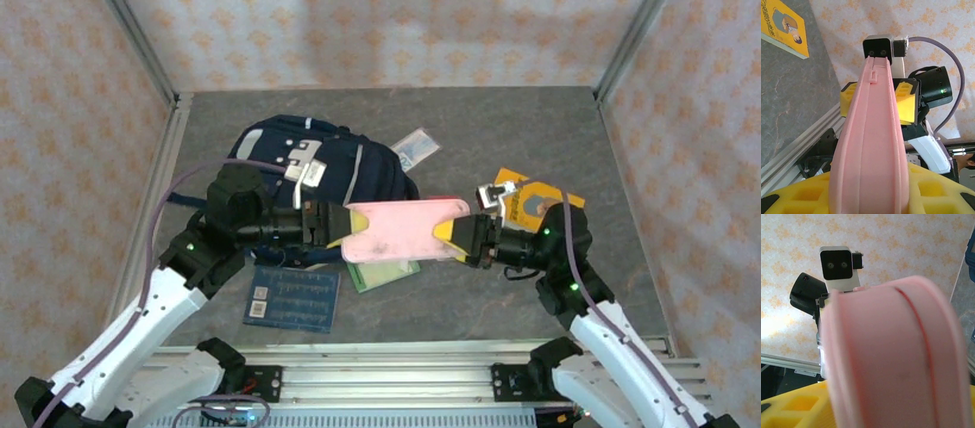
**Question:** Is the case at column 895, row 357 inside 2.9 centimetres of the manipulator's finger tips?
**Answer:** No

